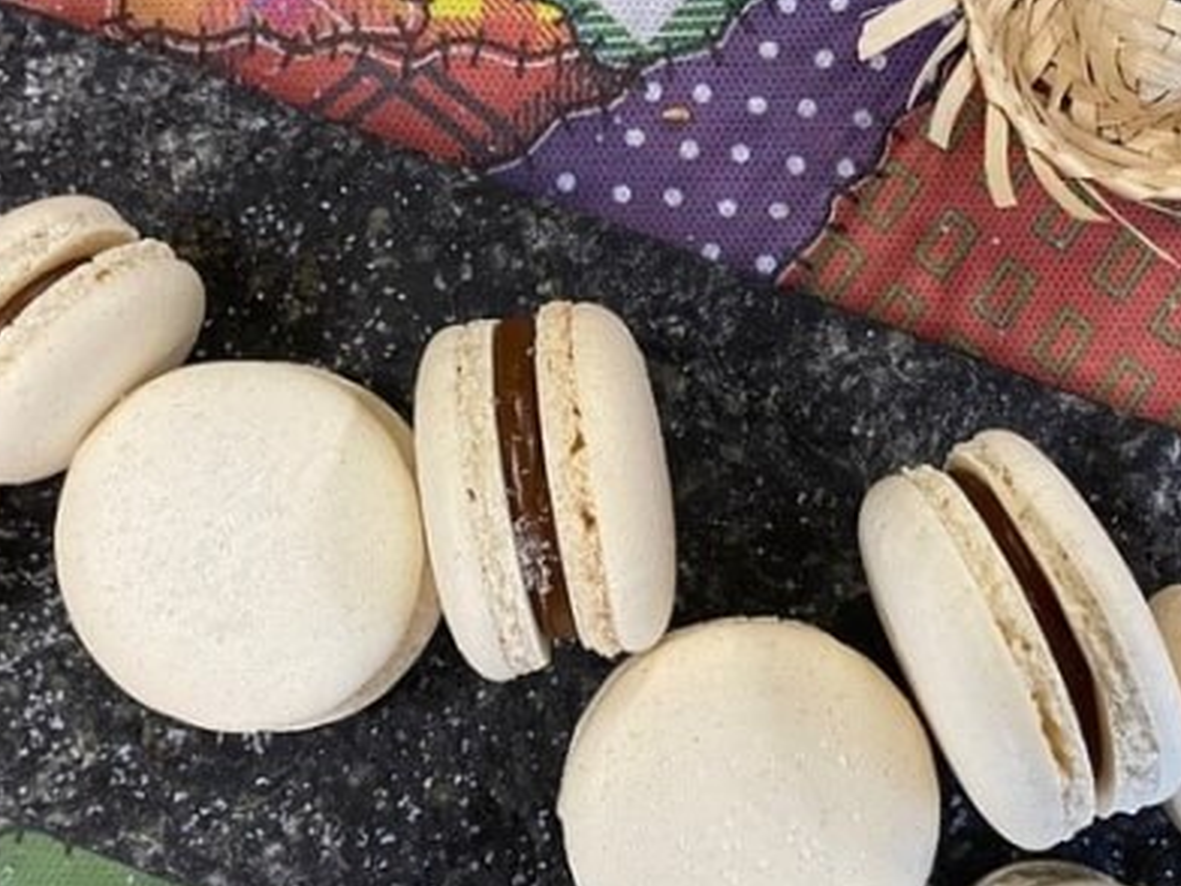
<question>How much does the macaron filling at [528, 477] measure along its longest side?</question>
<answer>0.041 metres.</answer>
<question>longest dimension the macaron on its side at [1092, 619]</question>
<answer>0.049 metres.</answer>
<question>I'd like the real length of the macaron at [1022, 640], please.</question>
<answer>0.047 metres.</answer>
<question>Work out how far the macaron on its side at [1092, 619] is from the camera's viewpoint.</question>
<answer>0.349 metres.</answer>
